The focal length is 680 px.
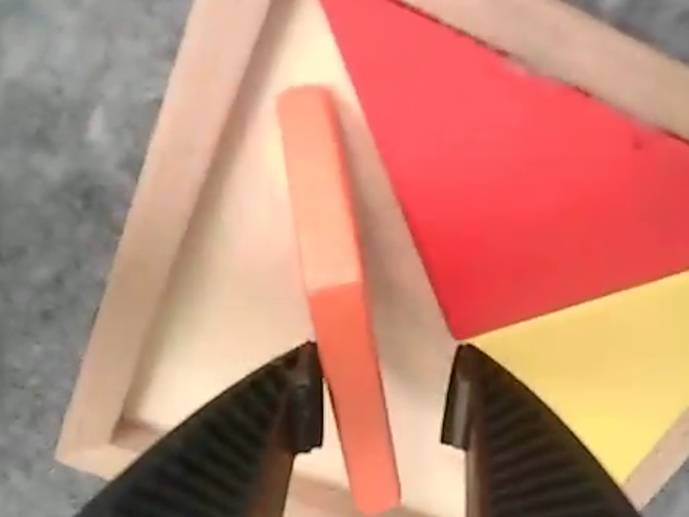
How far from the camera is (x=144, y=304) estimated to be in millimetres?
130

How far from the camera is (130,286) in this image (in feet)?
0.42

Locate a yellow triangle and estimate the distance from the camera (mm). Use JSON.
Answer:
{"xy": [638, 365], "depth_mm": 129}

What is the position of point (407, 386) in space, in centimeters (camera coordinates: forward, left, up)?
(14.1, -1.3, -2.7)

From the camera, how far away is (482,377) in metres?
0.11

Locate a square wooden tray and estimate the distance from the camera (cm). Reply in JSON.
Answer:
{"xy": [165, 218], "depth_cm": 12.1}

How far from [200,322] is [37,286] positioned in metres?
0.03

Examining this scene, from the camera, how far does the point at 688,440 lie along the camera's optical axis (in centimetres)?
13.7

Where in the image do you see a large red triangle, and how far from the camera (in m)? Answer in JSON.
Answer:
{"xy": [532, 183], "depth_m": 0.112}

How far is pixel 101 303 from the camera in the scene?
13.1 centimetres

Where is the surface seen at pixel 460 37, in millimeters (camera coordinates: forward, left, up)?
(102, -17, 33)

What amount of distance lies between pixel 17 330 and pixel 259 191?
0.201 feet

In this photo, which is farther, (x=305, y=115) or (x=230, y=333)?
(x=230, y=333)

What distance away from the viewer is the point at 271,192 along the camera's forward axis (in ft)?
0.40

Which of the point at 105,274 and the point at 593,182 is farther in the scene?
the point at 105,274

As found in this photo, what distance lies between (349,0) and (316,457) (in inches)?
3.81

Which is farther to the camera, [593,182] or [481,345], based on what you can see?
[481,345]

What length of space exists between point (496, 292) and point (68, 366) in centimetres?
9.0

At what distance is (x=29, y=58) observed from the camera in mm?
116

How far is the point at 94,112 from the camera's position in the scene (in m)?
0.12
